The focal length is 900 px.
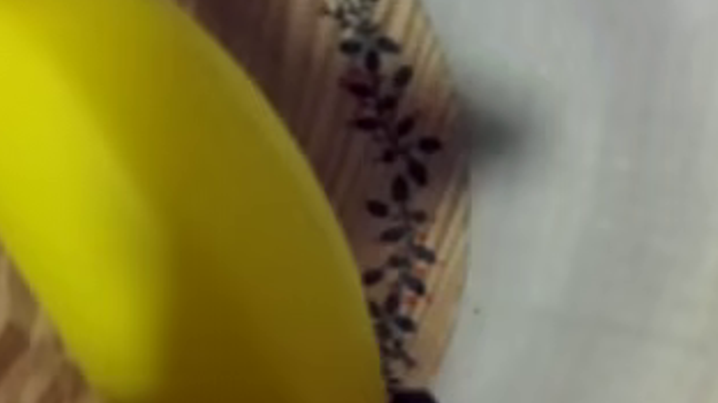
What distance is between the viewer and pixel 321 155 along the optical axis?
28.1 cm

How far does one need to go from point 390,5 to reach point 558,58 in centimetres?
6.1

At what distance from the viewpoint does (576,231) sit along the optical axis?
30.0 cm

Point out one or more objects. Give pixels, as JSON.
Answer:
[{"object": "banana", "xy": [139, 247]}]

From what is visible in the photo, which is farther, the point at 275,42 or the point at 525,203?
the point at 525,203

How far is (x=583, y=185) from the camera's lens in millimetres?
297

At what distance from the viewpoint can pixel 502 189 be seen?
0.972 feet

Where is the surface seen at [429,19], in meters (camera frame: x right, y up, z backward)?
(0.023, 0.059, -0.285)

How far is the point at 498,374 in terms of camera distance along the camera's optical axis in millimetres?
309

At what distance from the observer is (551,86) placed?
29.0cm

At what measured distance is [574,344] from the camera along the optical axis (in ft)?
1.010

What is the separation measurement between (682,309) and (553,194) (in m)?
0.066

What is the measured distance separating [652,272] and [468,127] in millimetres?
85

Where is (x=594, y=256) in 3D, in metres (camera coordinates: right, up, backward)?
(0.082, -0.019, -0.302)

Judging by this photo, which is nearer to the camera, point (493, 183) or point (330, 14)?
point (330, 14)

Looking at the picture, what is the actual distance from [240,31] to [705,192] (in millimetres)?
168

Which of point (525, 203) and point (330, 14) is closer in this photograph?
point (330, 14)

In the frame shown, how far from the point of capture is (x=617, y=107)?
0.292 metres
